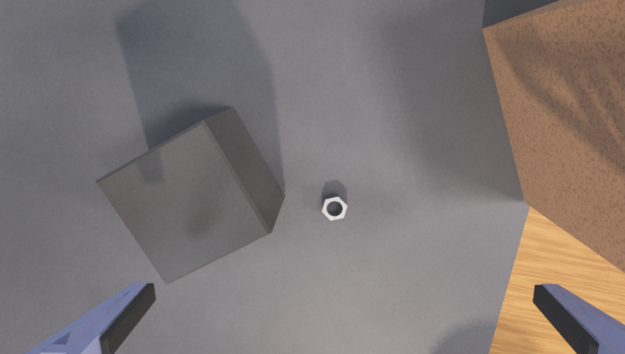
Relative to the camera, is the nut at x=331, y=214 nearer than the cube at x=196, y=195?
no
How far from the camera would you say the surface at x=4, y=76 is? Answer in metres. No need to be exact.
0.17 metres
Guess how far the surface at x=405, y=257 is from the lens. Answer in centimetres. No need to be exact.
18 centimetres
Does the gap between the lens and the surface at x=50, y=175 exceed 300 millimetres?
no
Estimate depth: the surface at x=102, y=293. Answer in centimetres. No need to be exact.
19 centimetres
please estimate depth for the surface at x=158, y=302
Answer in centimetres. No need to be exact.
19 centimetres
